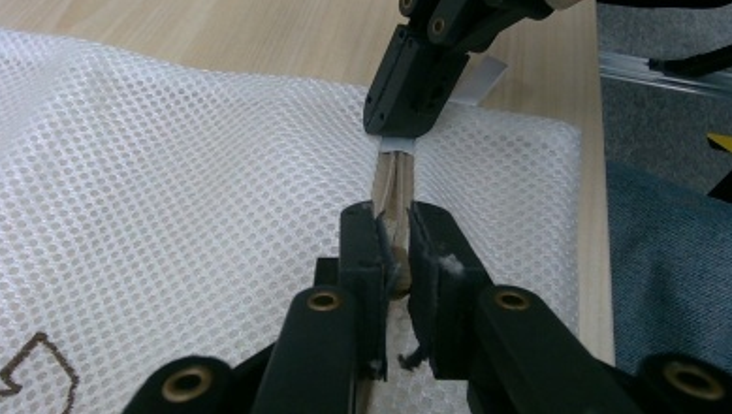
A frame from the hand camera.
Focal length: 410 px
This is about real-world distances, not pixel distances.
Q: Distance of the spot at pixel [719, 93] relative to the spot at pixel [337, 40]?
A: Approximately 1413 millimeters
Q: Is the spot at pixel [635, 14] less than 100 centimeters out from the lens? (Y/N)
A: N
